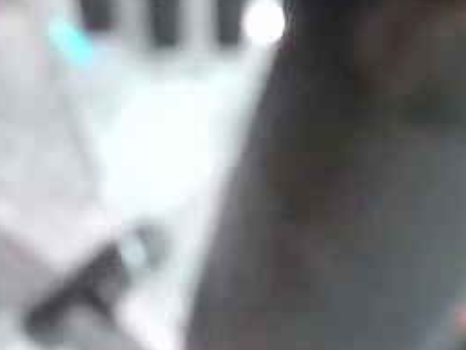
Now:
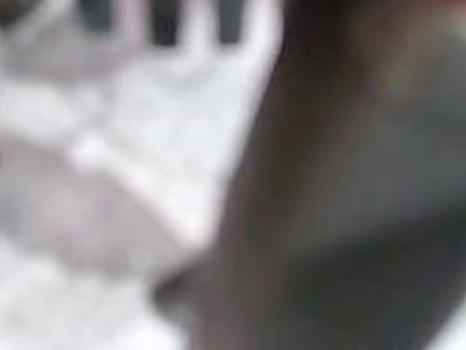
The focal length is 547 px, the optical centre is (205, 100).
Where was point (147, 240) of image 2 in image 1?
[14, 271]
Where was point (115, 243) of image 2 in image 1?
out of view
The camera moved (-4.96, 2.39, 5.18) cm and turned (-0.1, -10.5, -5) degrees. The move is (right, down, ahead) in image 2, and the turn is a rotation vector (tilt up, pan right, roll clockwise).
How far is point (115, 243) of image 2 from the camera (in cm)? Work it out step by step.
Match in image 1: out of view, so can't triangulate
Depth ≈ 53.3 cm
